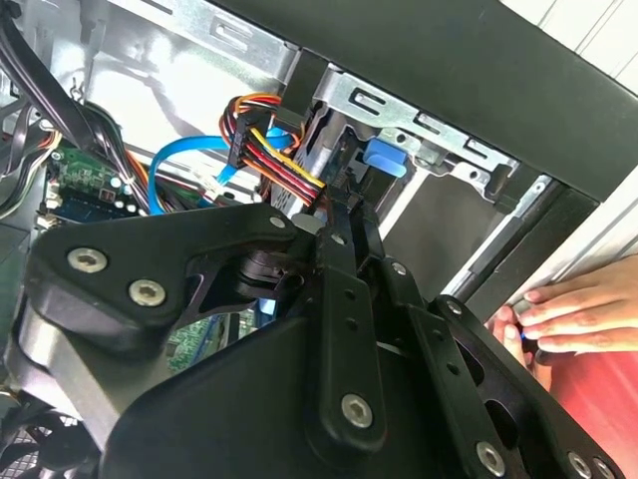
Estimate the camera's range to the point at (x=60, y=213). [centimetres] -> 28.9 centimetres
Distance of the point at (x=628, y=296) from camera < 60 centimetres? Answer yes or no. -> Yes
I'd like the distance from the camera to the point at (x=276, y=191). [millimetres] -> 232 millimetres
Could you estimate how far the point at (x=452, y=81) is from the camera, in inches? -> 4.9 inches
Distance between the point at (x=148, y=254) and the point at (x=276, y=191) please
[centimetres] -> 15.5 centimetres
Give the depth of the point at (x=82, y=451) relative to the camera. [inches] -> 13.2 inches
